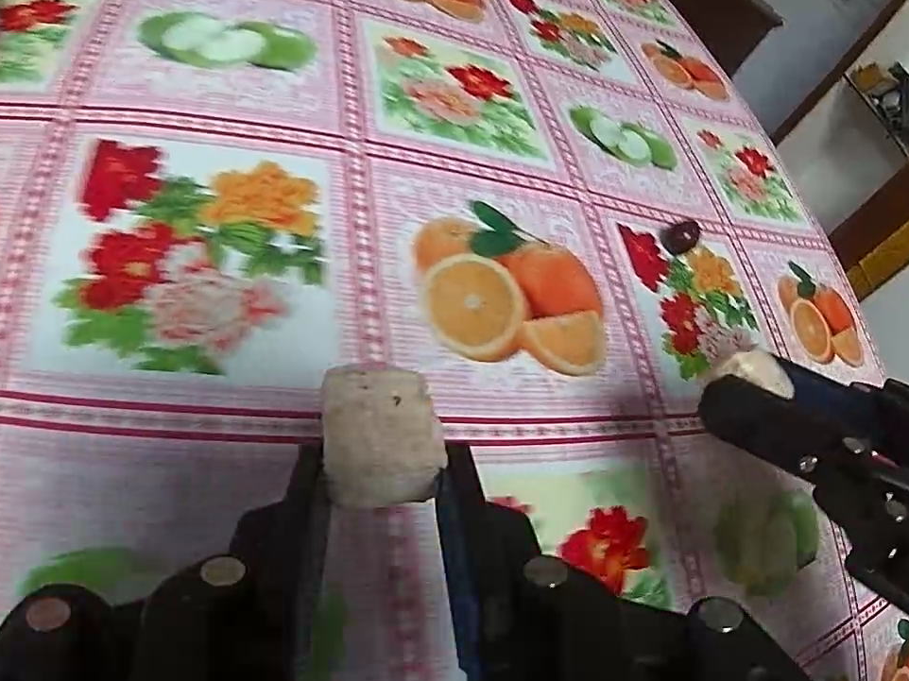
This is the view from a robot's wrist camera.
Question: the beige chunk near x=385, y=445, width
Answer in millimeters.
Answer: 23 mm.

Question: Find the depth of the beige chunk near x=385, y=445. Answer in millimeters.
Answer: 107 mm.

